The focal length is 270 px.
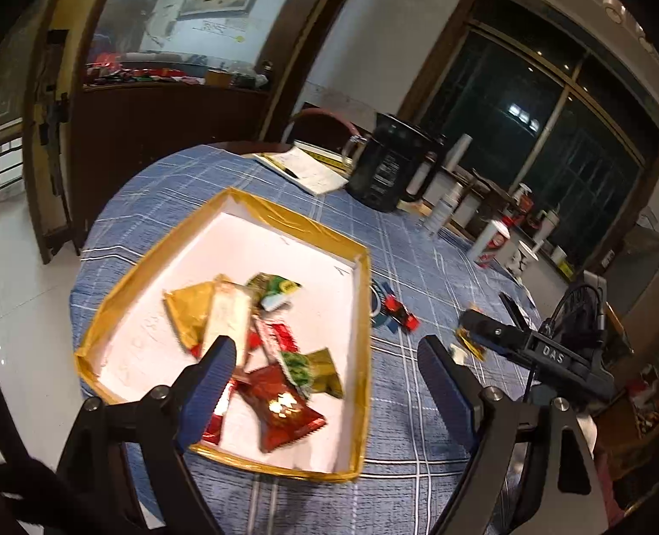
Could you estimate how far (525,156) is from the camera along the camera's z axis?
1276mm

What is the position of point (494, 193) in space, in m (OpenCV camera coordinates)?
(1.038, -0.468, 1.381)

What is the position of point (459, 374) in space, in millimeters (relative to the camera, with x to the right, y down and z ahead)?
(47, 39, 82)

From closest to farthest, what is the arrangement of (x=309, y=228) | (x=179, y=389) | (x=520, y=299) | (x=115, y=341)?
(x=179, y=389)
(x=115, y=341)
(x=309, y=228)
(x=520, y=299)

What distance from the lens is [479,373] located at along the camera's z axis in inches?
13.76

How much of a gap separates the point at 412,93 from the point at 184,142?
1.457 metres

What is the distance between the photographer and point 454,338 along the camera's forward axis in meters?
0.391

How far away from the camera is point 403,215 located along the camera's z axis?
69.5cm

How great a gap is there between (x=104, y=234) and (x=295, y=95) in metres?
1.814

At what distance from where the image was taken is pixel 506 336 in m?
0.173

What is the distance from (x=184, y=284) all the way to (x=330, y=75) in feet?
6.641

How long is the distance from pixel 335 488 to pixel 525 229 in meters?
1.863

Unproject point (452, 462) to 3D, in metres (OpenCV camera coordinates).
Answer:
(0.140, 0.219, 0.213)

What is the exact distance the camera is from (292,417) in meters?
0.170

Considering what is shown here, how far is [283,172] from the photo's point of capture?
0.559 metres

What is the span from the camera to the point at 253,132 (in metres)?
1.602

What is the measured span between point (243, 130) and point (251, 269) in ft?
5.133

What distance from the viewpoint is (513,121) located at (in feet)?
4.084

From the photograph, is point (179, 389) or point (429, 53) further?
point (429, 53)

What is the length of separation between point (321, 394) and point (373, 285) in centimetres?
20.9

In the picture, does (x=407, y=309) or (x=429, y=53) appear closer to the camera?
(x=407, y=309)

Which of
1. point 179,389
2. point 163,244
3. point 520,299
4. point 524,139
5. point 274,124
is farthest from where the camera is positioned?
point 274,124
